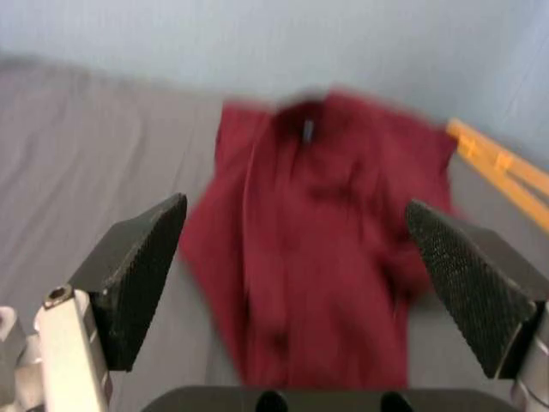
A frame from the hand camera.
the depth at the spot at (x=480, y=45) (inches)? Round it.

24

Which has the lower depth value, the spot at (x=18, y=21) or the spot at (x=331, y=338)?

spot at (x=331, y=338)

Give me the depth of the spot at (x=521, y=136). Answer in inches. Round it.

26

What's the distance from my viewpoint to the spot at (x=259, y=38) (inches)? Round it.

23

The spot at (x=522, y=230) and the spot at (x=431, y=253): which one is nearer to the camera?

spot at (x=431, y=253)

